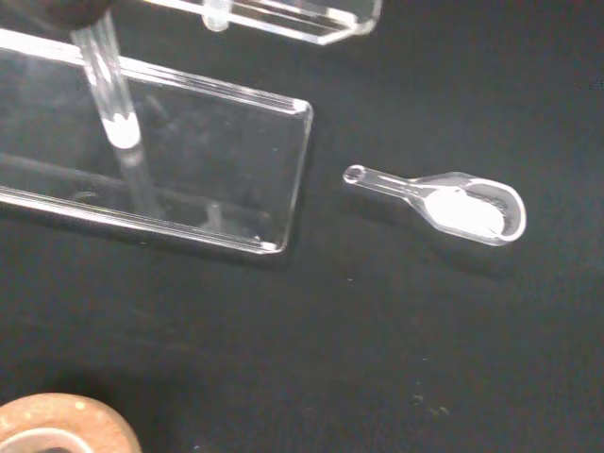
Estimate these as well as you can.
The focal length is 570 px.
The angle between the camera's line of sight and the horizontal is 70 deg.
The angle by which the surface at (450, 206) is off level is 25 deg.
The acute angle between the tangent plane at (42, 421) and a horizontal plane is 13 deg.
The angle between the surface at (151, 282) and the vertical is 90 deg.
